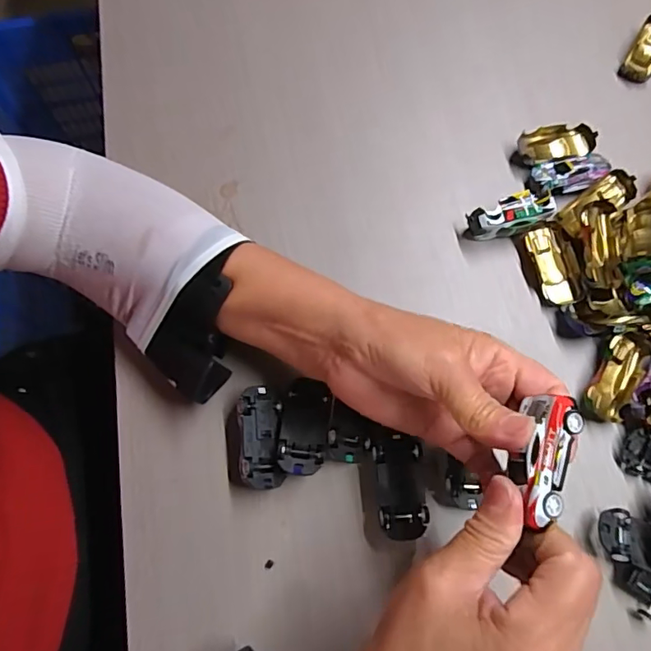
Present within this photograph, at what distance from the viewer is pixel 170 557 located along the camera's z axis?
31.7cm

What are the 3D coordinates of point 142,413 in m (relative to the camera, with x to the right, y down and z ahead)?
(-0.127, 0.061, 0.345)

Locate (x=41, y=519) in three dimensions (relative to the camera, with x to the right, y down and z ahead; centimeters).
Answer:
(-21.6, 14.8, 37.9)

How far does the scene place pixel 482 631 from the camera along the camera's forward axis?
20.4cm

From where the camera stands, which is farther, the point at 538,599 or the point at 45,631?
the point at 45,631

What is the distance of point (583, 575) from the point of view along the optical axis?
0.666 ft

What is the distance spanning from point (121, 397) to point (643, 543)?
0.352m

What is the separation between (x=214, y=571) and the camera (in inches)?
12.39

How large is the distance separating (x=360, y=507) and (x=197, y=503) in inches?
4.20

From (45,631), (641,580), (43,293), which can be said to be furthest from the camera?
(43,293)

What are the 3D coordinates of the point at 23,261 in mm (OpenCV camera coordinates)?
(-199, -42, 328)

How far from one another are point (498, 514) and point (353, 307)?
0.413 ft

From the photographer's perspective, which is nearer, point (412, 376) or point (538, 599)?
point (538, 599)

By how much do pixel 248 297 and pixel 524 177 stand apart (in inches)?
10.28

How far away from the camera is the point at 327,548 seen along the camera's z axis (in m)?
0.320

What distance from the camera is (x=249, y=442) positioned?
0.317 metres

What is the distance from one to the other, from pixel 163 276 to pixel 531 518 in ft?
0.775

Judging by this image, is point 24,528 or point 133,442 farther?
point 24,528

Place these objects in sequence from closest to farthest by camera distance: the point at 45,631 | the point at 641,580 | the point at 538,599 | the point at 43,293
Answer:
1. the point at 538,599
2. the point at 641,580
3. the point at 45,631
4. the point at 43,293

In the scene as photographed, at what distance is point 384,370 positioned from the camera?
0.258 m

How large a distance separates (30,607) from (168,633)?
12.4 cm

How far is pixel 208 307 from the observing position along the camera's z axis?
0.994 feet

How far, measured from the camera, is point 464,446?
29.6cm
